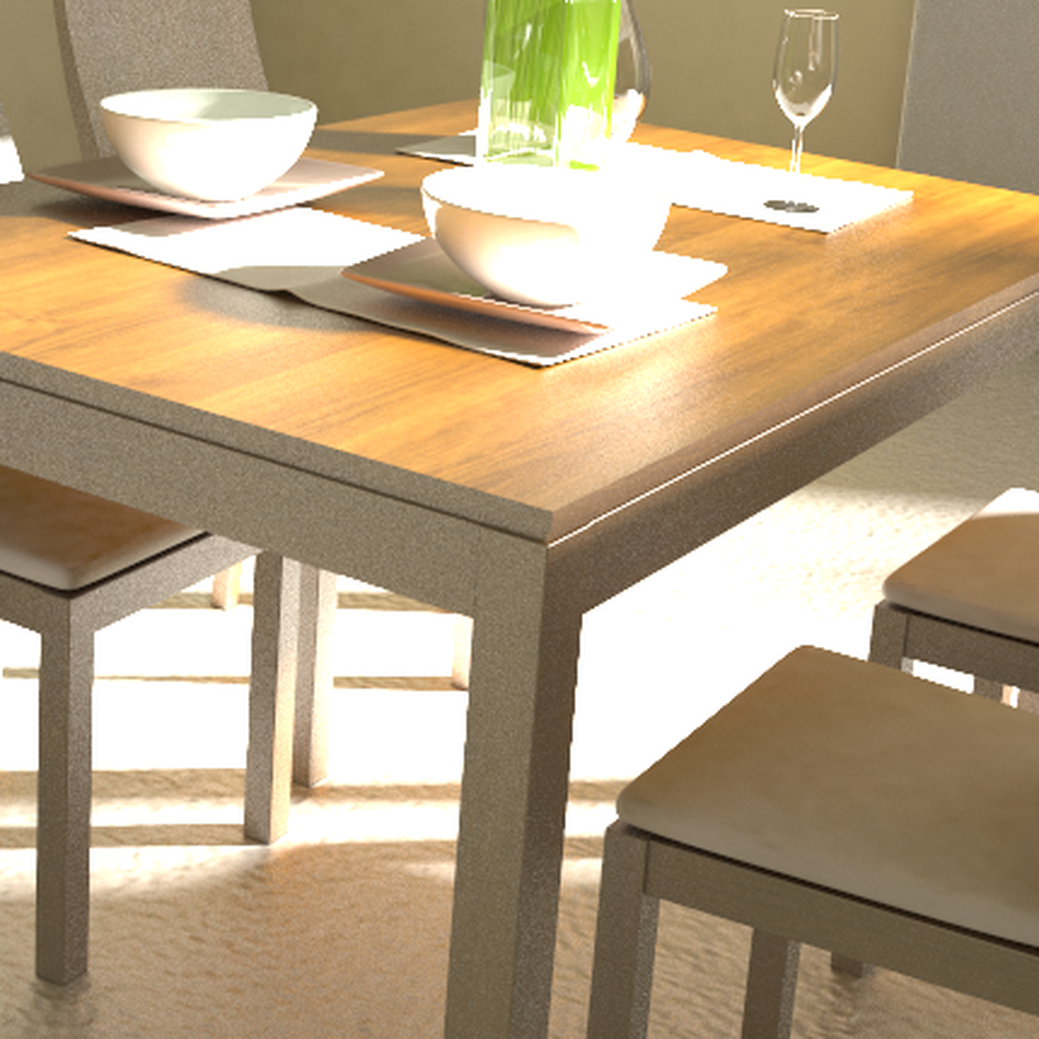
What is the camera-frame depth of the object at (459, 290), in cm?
202.8
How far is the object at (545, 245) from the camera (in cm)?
201.8
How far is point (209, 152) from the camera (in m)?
2.277
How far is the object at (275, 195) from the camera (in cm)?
234.0
